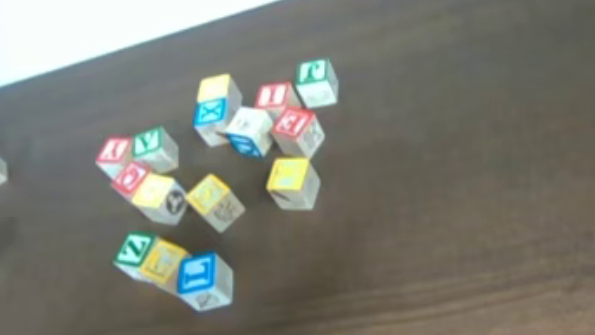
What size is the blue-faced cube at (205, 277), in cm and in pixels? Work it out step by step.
True size ≈ 4.2 cm
Opposite edges: (205, 254), (205, 309)
Size in the image = 309 - 254 = 55 px
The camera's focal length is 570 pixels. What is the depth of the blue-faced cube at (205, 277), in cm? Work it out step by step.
Depth = focal length × true size / size in the image = 570 × 4.2 / 55 = 43.5 cm
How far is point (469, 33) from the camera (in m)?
0.537
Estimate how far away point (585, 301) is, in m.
0.365
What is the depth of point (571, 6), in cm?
52.3
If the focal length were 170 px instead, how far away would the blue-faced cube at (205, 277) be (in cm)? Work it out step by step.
Depth = focal length × true size / size in the image = 170 × 4.2 / 55 = 13.0 cm
